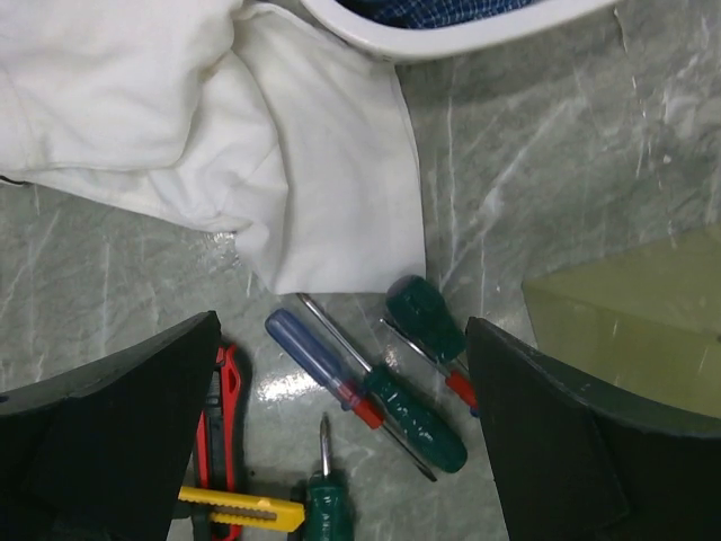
Operator: Can you work out the 3D position of the green handle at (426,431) relative to the camera? Please use x right, y forward, z up and give the numbers in centimetres.
Robot: (4.4, 28.9, -10.3)
